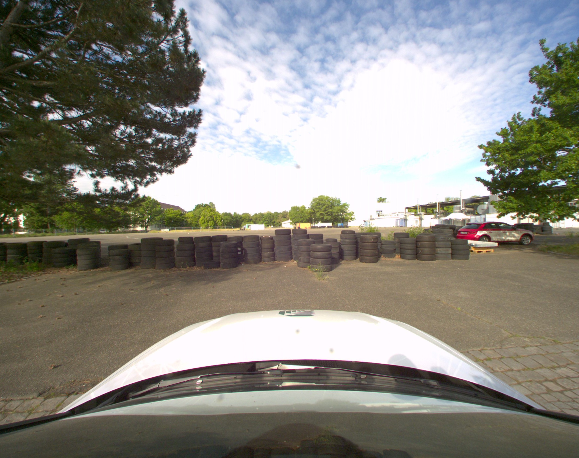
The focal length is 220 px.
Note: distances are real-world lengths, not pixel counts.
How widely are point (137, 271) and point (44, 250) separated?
5879mm

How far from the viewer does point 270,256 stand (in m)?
8.85

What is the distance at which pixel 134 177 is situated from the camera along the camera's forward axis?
9871mm

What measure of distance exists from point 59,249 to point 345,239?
12.1m

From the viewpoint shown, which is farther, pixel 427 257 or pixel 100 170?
pixel 427 257

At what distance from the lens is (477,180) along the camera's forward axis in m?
11.4

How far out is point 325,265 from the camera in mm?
6711

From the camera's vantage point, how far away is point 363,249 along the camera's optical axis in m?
8.28

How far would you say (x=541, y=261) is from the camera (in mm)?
7813

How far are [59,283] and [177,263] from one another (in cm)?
314

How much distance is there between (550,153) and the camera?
933cm

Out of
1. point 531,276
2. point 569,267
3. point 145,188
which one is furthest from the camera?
point 145,188

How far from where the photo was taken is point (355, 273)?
636 centimetres

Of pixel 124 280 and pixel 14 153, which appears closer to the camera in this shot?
pixel 14 153

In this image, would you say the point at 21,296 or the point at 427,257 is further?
the point at 427,257

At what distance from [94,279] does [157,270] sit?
1.71 metres

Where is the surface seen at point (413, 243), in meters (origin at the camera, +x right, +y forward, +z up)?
(4.96, 8.96, -0.66)

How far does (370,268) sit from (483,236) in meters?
10.5

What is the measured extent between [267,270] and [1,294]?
6.57 m

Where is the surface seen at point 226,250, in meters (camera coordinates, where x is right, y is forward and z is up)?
(-2.40, 7.76, -0.79)

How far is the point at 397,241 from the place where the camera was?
9.78 meters

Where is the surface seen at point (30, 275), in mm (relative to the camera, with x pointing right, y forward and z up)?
(-8939, 7354, -1593)

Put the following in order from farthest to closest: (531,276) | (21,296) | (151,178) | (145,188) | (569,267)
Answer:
(145,188)
(151,178)
(569,267)
(531,276)
(21,296)
